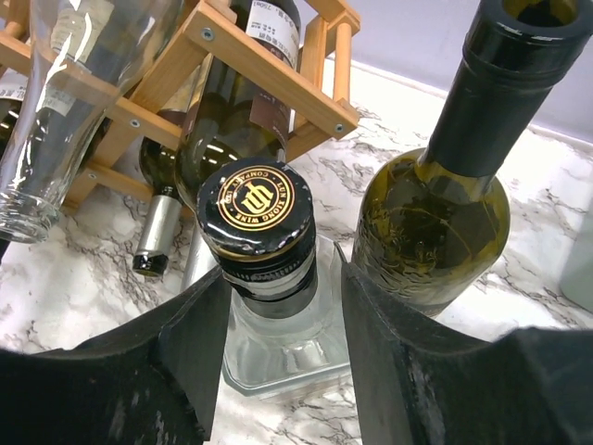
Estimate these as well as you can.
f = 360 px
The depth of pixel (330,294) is 0.151 m.
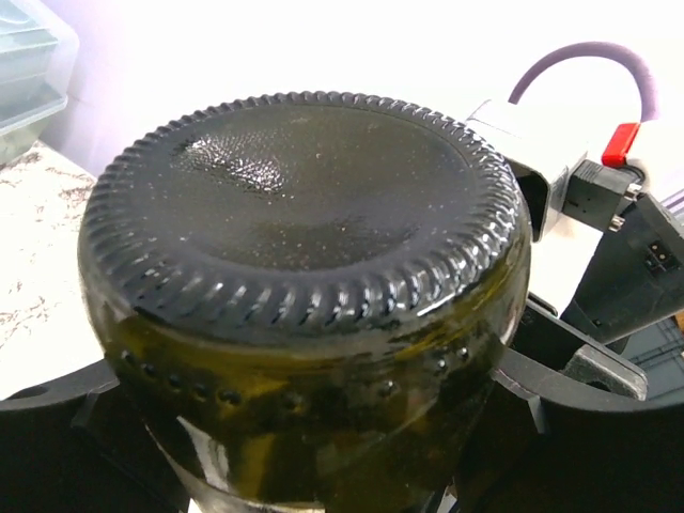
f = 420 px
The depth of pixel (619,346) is 0.217 m.
